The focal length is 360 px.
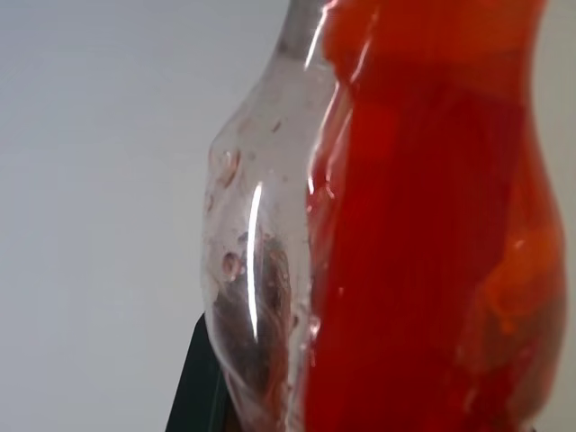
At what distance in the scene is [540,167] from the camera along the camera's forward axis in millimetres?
274

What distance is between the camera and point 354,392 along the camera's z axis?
10.3 centimetres

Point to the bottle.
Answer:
[387, 225]
